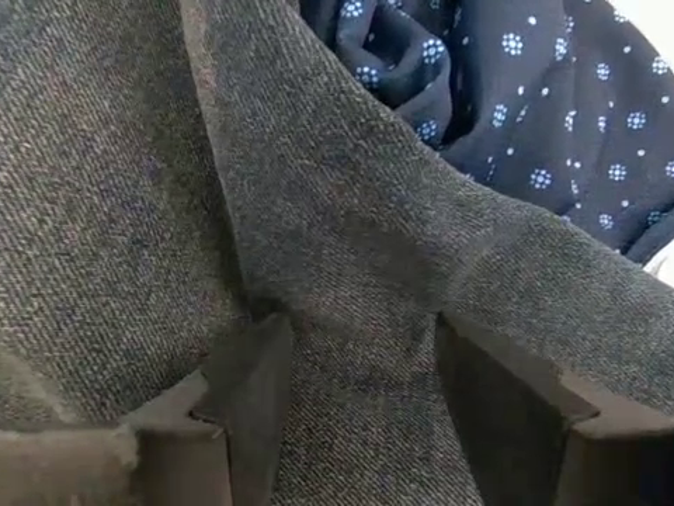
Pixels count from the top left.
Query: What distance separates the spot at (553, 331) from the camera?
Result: 0.113 meters
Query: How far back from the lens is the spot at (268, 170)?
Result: 0.100 meters
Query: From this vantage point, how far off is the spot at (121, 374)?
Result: 0.096 meters
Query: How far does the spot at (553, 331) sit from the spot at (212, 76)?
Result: 0.100 meters
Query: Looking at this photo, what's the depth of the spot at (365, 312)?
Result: 0.104 meters
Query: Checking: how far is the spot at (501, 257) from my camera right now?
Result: 0.112 meters
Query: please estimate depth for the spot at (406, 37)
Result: 0.110 meters
